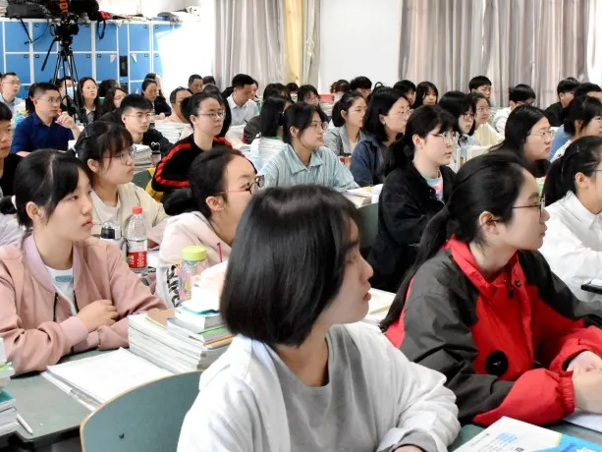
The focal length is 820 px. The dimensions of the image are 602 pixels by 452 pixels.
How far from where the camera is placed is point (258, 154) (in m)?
6.06

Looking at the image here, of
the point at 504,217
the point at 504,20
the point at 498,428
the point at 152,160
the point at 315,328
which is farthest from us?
the point at 504,20

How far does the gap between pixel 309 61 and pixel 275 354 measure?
31.7ft

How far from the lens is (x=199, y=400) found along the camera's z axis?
1346mm

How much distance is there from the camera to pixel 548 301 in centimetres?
226

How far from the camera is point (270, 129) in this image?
251 inches

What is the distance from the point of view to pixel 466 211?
2.10 metres

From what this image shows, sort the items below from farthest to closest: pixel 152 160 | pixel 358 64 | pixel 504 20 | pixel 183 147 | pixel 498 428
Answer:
1. pixel 358 64
2. pixel 504 20
3. pixel 152 160
4. pixel 183 147
5. pixel 498 428

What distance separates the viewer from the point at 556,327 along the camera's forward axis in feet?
7.38

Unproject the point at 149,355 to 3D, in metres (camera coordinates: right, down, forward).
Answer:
(-0.40, 0.34, 2.20)

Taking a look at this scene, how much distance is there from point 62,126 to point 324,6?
502cm

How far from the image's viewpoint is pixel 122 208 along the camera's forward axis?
383 cm

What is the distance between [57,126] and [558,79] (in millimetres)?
4840

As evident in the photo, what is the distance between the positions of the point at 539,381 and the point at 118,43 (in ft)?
36.4

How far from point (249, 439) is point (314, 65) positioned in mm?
9744

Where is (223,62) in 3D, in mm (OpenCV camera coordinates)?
(-1136, -2394, 11960)

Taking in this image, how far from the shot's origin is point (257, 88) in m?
11.1

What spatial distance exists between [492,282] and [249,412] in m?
0.96

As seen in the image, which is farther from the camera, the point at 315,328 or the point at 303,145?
the point at 303,145

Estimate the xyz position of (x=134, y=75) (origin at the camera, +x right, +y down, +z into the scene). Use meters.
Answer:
(-2.52, -2.27, 12.31)

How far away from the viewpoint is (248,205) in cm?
139

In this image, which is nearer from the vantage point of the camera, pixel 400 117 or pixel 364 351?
pixel 364 351
